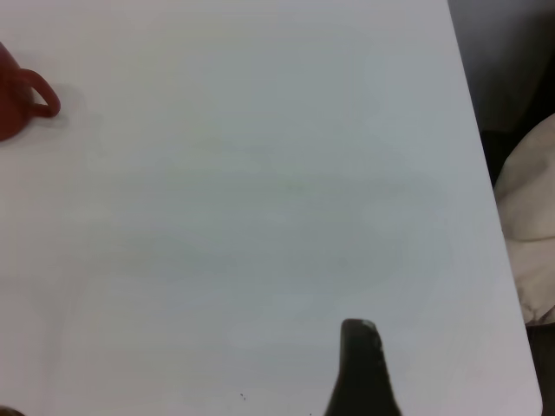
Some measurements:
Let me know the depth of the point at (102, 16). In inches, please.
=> 24.9 in
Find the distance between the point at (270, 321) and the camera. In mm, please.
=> 451 mm
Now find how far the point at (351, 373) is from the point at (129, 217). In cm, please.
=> 42.6 cm
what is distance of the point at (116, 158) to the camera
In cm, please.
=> 53.1 cm
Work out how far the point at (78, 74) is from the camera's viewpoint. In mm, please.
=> 585 mm
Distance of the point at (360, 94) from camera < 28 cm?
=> nope
